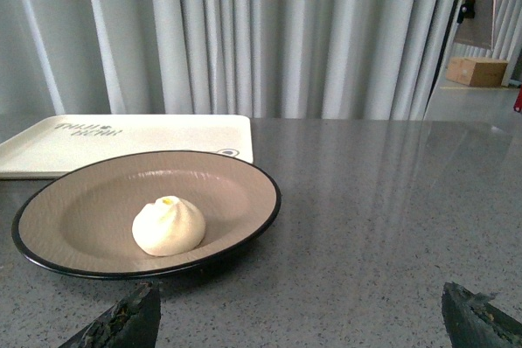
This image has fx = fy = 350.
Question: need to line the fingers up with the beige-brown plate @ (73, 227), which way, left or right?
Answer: Left, no doubt.

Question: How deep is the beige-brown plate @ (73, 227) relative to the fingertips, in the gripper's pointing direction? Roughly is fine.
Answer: The beige-brown plate @ (73, 227): 0.17m.

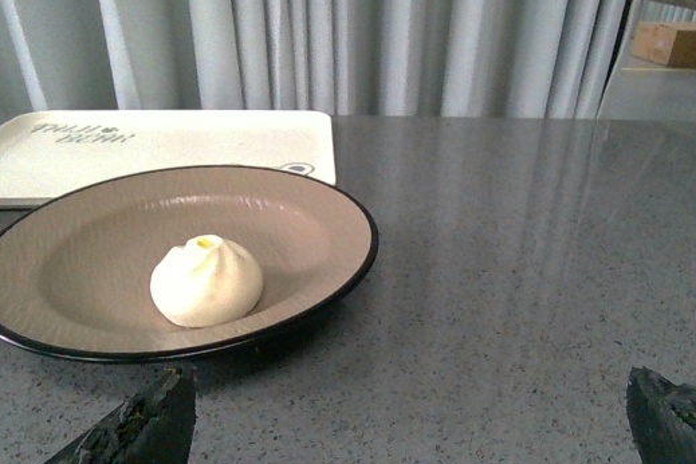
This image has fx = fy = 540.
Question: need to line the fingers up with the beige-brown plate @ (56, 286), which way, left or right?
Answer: Left, no doubt.

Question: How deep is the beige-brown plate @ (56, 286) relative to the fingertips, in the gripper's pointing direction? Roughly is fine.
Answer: The beige-brown plate @ (56, 286): 0.17m.

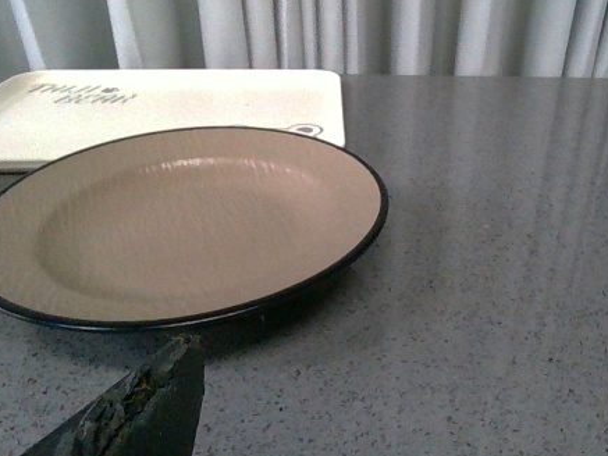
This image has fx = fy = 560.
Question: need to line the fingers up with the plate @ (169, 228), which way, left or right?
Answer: Left, no doubt.

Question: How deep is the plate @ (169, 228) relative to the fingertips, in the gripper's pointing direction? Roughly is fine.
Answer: The plate @ (169, 228): 0.21m.

